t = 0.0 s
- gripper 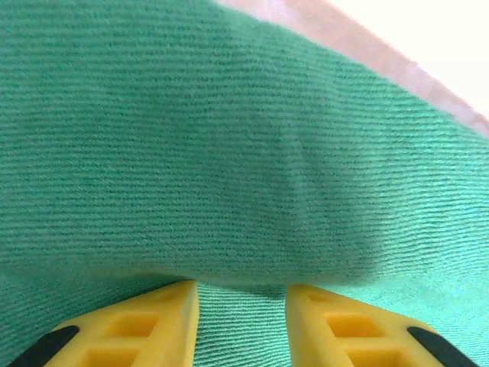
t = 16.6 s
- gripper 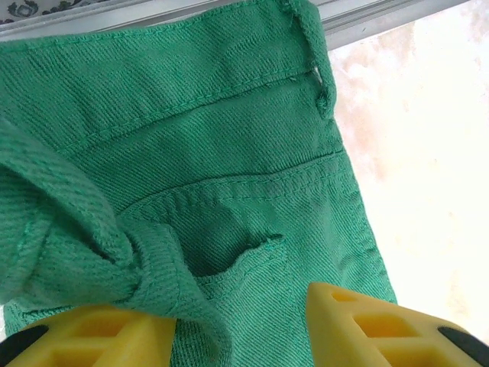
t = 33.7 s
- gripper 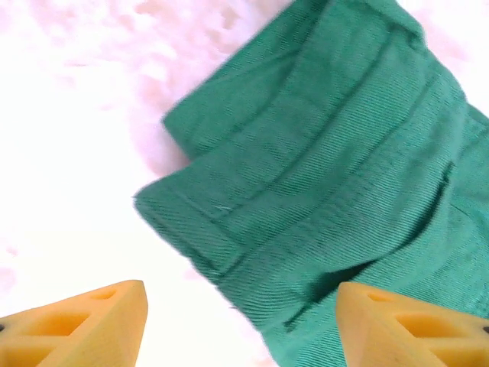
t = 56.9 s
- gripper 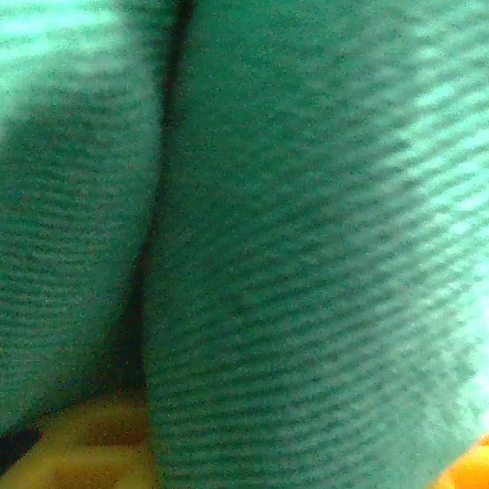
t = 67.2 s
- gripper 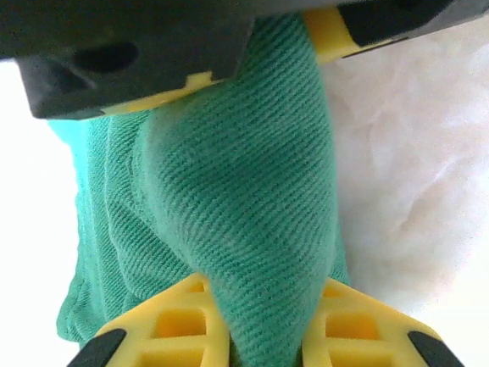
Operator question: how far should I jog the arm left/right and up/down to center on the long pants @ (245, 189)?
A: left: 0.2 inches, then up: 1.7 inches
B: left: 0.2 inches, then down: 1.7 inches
A
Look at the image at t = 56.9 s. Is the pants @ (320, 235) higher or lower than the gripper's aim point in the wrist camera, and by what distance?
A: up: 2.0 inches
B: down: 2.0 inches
A
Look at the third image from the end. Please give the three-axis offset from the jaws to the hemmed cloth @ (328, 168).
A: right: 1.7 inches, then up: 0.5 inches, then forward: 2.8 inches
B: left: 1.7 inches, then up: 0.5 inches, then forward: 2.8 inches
A
